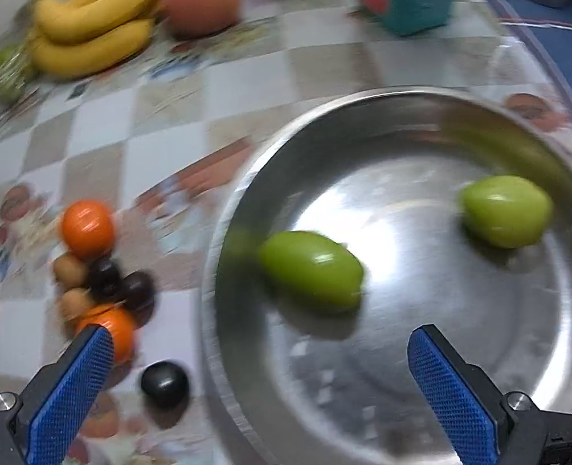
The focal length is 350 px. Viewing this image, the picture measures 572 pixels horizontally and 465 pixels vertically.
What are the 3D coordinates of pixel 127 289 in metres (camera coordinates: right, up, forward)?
(-0.088, -0.033, 0.180)

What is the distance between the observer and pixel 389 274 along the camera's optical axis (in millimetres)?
185

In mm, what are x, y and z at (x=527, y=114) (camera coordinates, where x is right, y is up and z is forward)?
(184, 87, 207)

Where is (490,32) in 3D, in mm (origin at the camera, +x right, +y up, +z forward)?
(195, 183, 244)

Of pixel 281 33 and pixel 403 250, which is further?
pixel 281 33

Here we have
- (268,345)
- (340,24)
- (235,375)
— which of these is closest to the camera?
(235,375)

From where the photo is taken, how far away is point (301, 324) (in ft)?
0.60

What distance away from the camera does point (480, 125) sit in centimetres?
18.5

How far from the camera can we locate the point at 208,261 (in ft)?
0.55

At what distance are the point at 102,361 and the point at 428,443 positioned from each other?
0.519 ft

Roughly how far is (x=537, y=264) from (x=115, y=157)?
30.4cm

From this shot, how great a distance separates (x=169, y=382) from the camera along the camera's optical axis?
0.16 metres

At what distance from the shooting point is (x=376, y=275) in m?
0.19

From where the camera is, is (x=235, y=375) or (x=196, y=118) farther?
(x=196, y=118)

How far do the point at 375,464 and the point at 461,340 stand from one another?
0.08m

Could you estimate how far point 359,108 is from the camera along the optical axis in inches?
7.57

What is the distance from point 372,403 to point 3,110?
1.666 feet

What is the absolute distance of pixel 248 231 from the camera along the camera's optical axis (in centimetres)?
18.4

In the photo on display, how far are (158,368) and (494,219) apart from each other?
0.631ft

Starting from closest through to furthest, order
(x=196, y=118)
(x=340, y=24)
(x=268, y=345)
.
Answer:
(x=268, y=345) → (x=196, y=118) → (x=340, y=24)

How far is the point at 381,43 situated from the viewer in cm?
25.2

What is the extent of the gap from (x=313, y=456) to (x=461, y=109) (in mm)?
208
